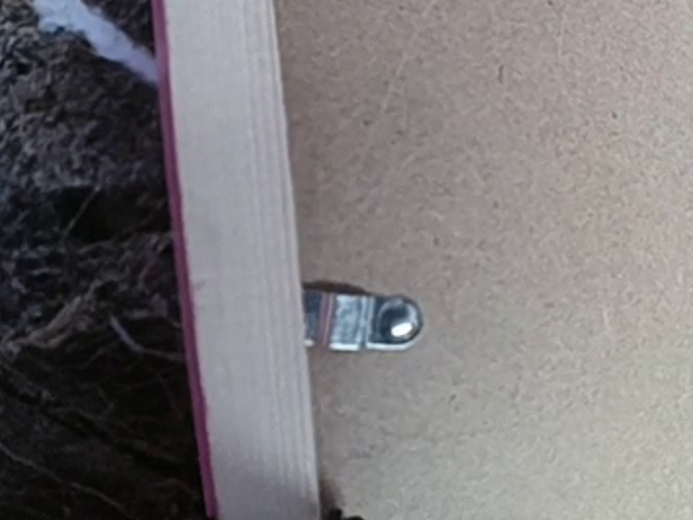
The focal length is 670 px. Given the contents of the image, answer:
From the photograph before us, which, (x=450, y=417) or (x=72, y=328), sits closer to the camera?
(x=72, y=328)

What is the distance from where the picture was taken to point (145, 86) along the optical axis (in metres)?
0.09

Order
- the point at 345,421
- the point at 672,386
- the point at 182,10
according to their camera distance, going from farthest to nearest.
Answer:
the point at 672,386, the point at 345,421, the point at 182,10

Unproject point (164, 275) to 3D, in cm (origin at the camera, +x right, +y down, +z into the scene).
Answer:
(-2.7, 0.3, 9.8)

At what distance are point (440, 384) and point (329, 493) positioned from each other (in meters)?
0.03

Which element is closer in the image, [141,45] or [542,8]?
[141,45]

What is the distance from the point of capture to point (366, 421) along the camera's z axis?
11.2 cm

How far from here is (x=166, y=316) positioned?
0.10m

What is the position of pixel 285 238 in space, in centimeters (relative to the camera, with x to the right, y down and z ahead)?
(-0.9, -0.3, 9.9)

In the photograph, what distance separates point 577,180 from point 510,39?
0.094 feet

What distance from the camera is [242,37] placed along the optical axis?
0.09 metres

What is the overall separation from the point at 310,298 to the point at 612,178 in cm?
6.3

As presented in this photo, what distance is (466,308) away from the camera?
0.12m

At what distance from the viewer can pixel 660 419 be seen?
0.13 metres

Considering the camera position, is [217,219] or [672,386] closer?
[217,219]

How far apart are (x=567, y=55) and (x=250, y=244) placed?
68mm

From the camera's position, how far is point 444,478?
118mm

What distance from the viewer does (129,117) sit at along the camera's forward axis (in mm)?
93

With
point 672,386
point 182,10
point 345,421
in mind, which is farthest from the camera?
point 672,386

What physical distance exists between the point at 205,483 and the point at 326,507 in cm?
2.5

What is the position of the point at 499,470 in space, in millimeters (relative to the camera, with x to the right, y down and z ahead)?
(30, 40, 122)

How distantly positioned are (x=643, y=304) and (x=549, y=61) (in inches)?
2.07

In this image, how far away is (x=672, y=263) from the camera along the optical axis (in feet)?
0.42
